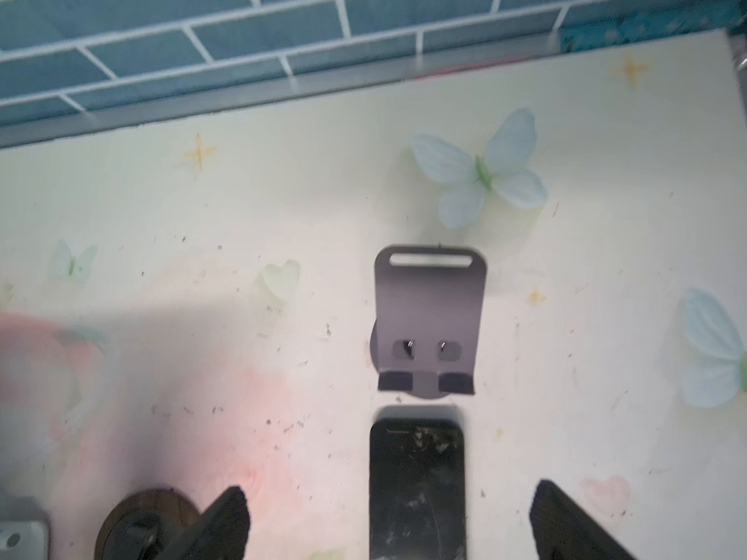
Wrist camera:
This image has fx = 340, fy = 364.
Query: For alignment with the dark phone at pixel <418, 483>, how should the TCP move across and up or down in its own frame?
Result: The gripper should go 2.7 cm to the right and 13.8 cm down.
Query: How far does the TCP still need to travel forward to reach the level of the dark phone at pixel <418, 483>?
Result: The dark phone at pixel <418, 483>: 11.0 cm.
